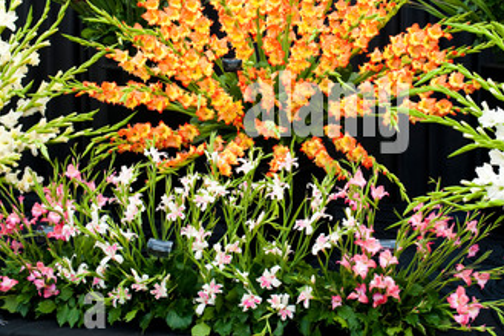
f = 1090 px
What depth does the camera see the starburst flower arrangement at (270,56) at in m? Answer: Approximately 4.68 m
